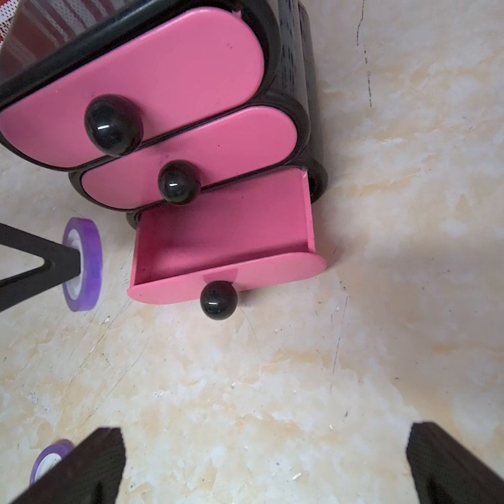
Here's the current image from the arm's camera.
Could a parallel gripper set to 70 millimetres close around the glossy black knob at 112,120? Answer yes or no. yes
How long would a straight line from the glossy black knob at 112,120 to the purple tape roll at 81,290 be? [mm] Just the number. 97
